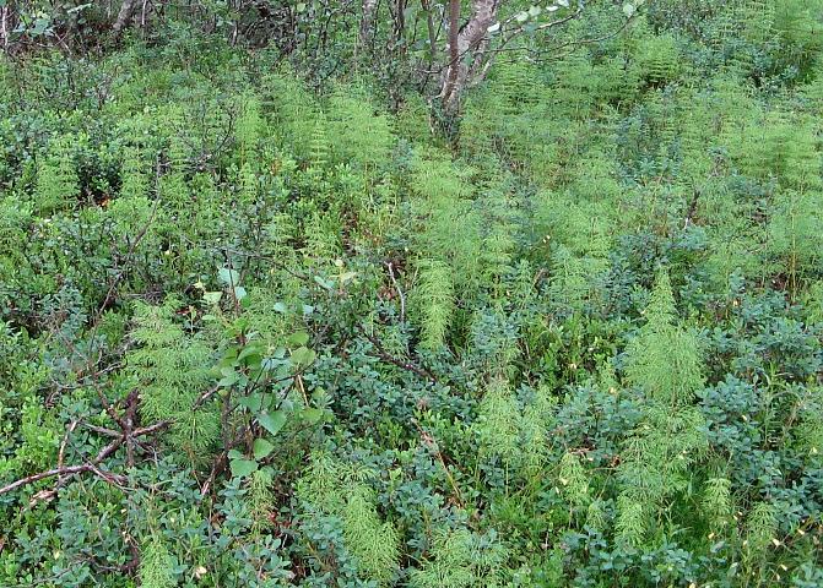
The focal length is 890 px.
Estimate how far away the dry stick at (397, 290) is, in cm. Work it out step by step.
Edge pixels: (389, 262), (404, 320)
Actual size ≈ 36.9 cm
Size in pixels = sqrt((404 - 389)^2 + (320 - 262)^2) = 60 px
Distance = focal length * actual size / size in pixels = 890 * 36.9 / 60 = 547.4 cm
